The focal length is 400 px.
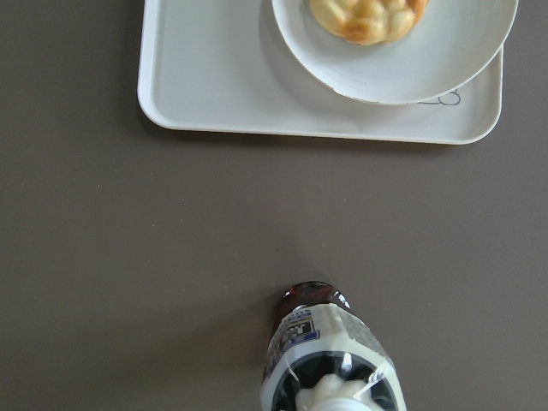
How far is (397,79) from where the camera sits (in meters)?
0.339

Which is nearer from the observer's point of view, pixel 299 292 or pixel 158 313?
pixel 299 292

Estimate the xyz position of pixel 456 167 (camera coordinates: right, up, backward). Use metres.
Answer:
(0.156, 0.032, -0.339)

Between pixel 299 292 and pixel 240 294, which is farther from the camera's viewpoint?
pixel 240 294

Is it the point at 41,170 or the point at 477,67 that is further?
the point at 41,170

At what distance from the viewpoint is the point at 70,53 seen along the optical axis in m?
0.359

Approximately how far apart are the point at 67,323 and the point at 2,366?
70mm

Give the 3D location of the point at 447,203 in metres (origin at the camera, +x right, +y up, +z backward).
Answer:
(0.147, 0.001, -0.338)

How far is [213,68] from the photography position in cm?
35.1

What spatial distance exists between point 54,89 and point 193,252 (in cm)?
19.5

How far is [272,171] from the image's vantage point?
34.6 centimetres

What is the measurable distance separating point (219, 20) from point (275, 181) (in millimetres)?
153

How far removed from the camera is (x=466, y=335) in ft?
1.090

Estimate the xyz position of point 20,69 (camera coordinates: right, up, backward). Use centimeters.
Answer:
(-23.2, 12.3, -36.1)

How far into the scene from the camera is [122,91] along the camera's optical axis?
0.355m

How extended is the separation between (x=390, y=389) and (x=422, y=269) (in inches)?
7.49

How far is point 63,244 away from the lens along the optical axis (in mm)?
351

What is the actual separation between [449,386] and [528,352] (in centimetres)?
7.2

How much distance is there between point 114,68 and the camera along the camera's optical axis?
357 mm

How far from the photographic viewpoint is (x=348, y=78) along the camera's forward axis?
341 millimetres

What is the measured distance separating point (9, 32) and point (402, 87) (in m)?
0.359
